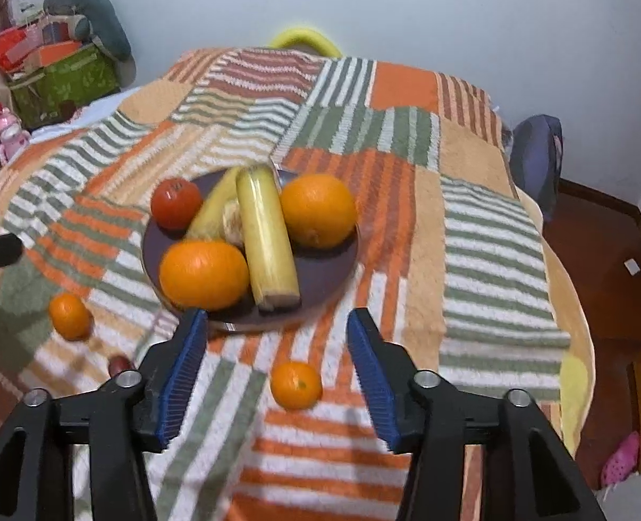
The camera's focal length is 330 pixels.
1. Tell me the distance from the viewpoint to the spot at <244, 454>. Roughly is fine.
7 inches
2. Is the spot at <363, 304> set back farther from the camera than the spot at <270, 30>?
No
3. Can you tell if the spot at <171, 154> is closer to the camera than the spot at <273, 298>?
No
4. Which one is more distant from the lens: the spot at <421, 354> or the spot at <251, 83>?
The spot at <251, 83>
